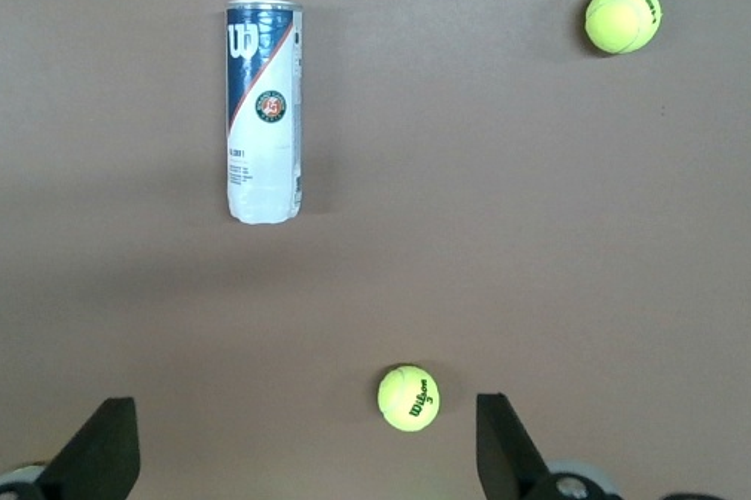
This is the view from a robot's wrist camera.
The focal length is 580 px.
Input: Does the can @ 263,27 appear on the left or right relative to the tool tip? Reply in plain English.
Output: Left, as far as I can tell.
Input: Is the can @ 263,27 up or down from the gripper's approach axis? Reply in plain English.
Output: It's up.
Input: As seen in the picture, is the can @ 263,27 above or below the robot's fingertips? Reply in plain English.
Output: In the picture, the can @ 263,27 is above the robot's fingertips.
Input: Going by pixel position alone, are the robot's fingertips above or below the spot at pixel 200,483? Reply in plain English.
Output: The robot's fingertips appear above the spot at pixel 200,483 in the shot.
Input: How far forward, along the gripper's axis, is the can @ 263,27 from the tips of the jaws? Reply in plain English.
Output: Something like 38.2 cm.
